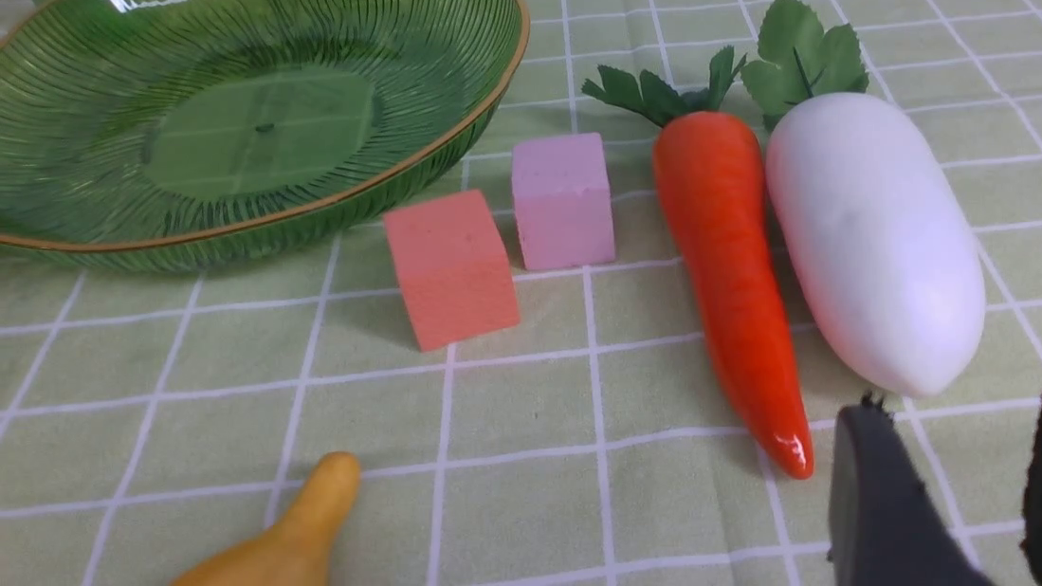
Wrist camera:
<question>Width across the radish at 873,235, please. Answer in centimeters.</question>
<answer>It measures about 6.0 centimeters.</answer>
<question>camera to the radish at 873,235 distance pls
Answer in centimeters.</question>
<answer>27.5 centimeters, roughly.</answer>
